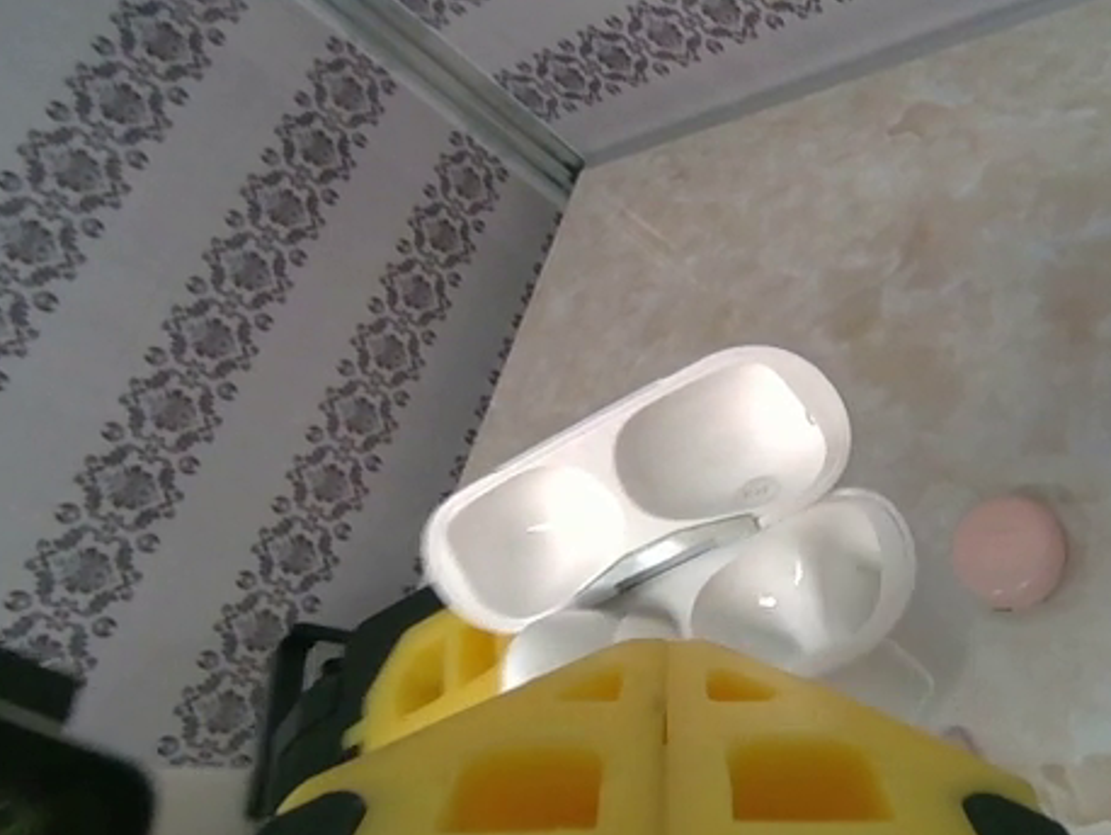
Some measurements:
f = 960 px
Which way should the camera turn, right or left, for the pinkish disc to still be visible after whatever is at the centre of the current view has left the frame? right
If you counted objects on each side of the photo's vertical midline, which side's count, left or right, would include the pinkish disc? right
